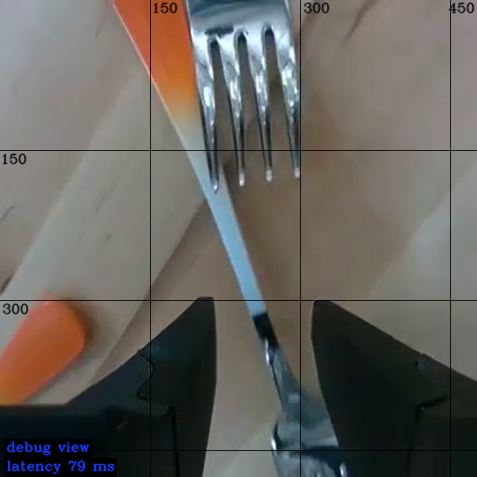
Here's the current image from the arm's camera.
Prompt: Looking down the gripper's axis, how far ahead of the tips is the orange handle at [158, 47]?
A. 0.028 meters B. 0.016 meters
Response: A

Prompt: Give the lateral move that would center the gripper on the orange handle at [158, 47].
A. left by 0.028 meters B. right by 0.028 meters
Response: A

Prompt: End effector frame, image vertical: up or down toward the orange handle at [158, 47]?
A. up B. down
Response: A

